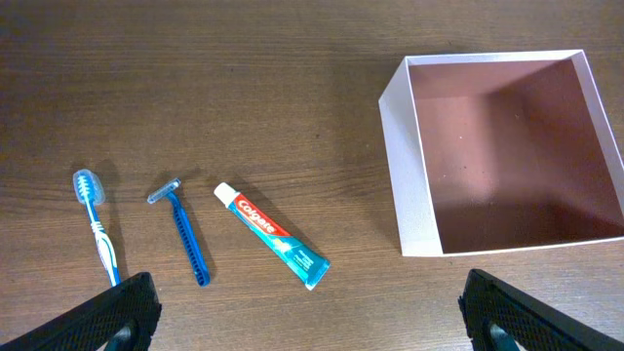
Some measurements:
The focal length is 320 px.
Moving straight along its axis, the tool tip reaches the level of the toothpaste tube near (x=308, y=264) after 18.5 cm.
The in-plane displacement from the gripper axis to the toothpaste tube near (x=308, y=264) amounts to 0.4 cm to the left and 15.6 cm down.
